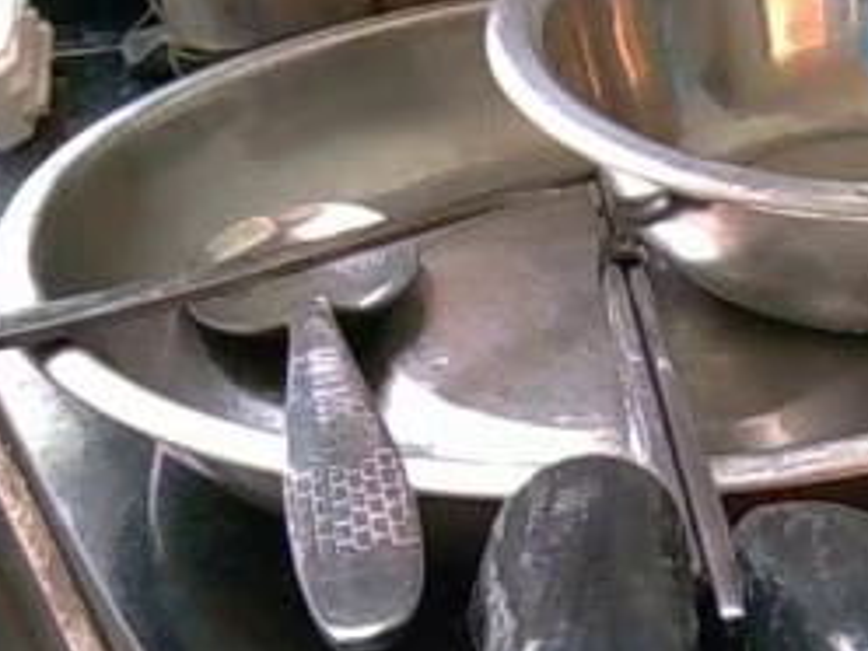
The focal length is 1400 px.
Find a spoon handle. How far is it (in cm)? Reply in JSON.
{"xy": [351, 512], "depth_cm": 16.6}
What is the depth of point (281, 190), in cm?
27.1
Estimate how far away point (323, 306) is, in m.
0.23
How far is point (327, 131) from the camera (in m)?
0.28
